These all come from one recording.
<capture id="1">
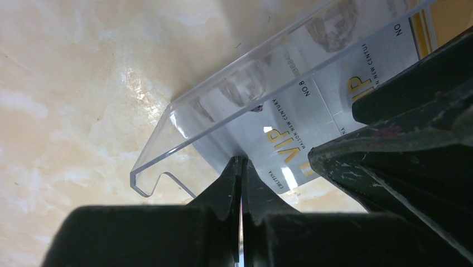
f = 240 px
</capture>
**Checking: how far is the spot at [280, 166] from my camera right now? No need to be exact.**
The spot at [280, 166] has a depth from the camera of 0.15 m.

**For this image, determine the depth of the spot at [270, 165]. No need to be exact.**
Along the camera's viewing axis, the spot at [270, 165] is 0.15 m out.

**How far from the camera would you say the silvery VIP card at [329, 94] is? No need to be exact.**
From the viewpoint of this photo, the silvery VIP card at [329, 94] is 0.13 m away.

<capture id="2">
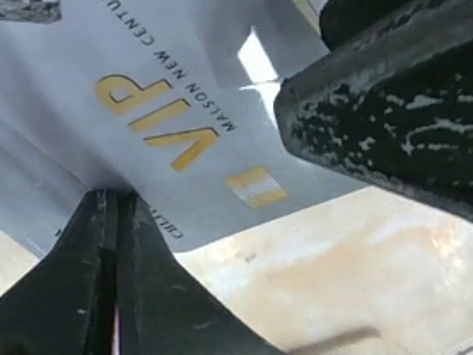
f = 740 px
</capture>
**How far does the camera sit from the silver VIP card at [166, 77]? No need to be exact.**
The photo places the silver VIP card at [166, 77] at a depth of 0.14 m.

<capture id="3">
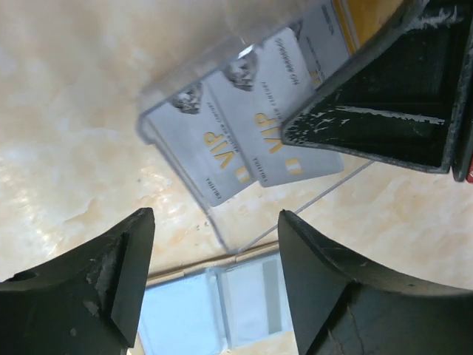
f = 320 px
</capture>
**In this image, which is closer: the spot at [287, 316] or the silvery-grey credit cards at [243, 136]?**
Checking the spot at [287, 316] against the silvery-grey credit cards at [243, 136], the one with less depth is the silvery-grey credit cards at [243, 136].

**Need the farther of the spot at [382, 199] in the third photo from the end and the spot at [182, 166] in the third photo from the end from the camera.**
Of the spot at [382, 199] in the third photo from the end and the spot at [182, 166] in the third photo from the end, the one with the larger depth is the spot at [182, 166] in the third photo from the end.

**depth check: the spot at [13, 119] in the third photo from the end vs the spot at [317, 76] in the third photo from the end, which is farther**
Between the spot at [13, 119] in the third photo from the end and the spot at [317, 76] in the third photo from the end, the more distant from the lens is the spot at [13, 119] in the third photo from the end.

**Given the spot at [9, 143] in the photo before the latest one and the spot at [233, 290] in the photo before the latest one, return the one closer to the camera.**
Of the spot at [9, 143] in the photo before the latest one and the spot at [233, 290] in the photo before the latest one, the camera is closer to the spot at [9, 143] in the photo before the latest one.

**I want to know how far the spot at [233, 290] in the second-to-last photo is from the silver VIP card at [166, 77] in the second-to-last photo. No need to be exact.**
The spot at [233, 290] in the second-to-last photo and the silver VIP card at [166, 77] in the second-to-last photo sit about 0.08 m from each other.

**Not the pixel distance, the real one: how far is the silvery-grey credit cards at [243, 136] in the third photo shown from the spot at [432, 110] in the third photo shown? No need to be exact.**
The silvery-grey credit cards at [243, 136] in the third photo shown and the spot at [432, 110] in the third photo shown are 0.10 m apart.

